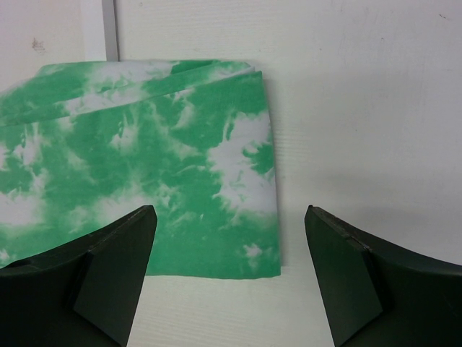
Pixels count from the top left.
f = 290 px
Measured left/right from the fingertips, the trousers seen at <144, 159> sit 8.2 cm to the left.
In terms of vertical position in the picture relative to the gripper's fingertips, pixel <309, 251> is further down.
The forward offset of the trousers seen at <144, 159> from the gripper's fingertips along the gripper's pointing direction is 10.9 cm.
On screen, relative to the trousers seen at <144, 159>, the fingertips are lower.
